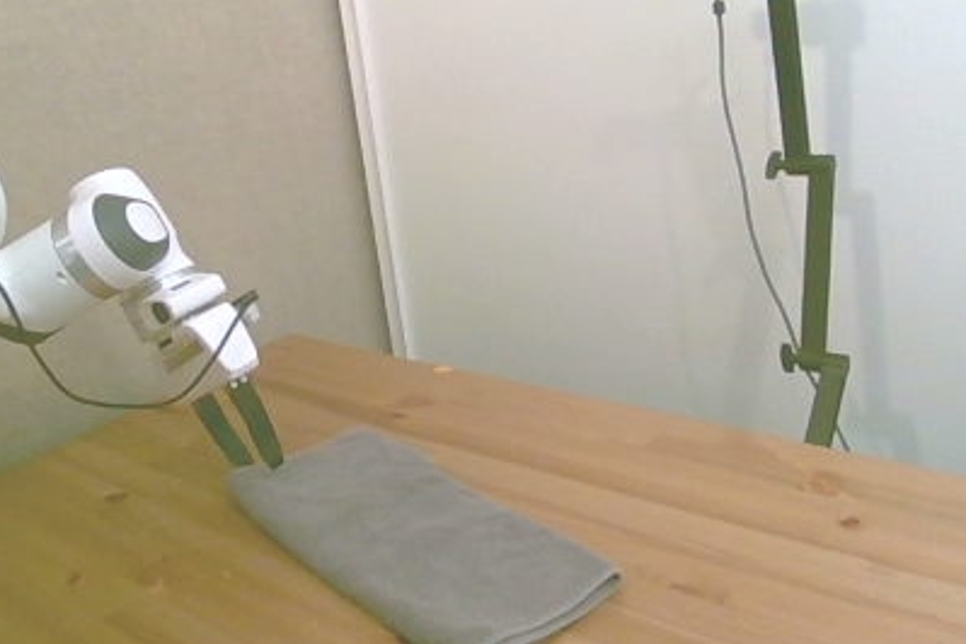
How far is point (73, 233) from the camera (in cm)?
88.7
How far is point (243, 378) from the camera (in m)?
0.964
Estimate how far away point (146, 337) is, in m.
0.987
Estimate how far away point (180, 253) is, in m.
1.007
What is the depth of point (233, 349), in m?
0.932
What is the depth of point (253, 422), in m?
0.966
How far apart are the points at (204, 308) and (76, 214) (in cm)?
15.1
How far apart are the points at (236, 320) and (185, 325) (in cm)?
4.9
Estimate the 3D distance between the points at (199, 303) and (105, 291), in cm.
8.9
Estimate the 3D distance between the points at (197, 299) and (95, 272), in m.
0.101
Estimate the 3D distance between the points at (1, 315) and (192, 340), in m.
0.180
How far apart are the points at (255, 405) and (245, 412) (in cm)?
1.3
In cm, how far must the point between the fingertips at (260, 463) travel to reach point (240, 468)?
4.0
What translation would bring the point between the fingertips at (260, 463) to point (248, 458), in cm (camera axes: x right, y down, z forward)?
-2.0, 0.3, 3.5
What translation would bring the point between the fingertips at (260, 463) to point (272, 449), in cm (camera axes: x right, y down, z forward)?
1.9, -2.4, -4.0
